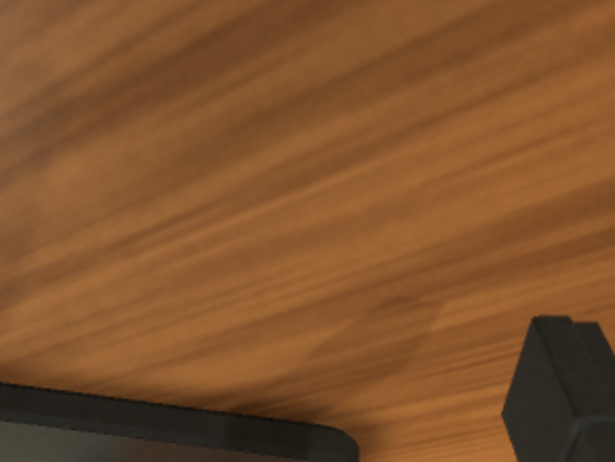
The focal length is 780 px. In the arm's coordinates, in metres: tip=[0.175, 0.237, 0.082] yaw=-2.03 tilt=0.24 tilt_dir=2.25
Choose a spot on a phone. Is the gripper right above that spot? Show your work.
Phone: pixel (68, 458)
Going straight down, the gripper lands at: (239, 236)
Error right in the picture ≈ -0.037 m
Error up in the picture ≈ -0.078 m
Picture right, in the arm's axes = (cos(yaw), sin(yaw)) = (cos(-2.03), sin(-2.03)) = (-0.443, -0.896)
Picture up, in the arm's axes = (-sin(yaw), cos(yaw)) = (0.896, -0.443)
Move = error right × picture right + error up × picture up = -0.037 × (-0.443, -0.896) + (-0.078) × (0.896, -0.443) = (-0.053, 0.068) m
New position = tip + move = (0.175, 0.237) + (-0.053, 0.068) = (0.122, 0.305) m
Distance to move = √((-0.053)² + 0.068²) = 0.086 m
Lined up (within 0.02 m)? 0.086 ≥ 0.02, so no
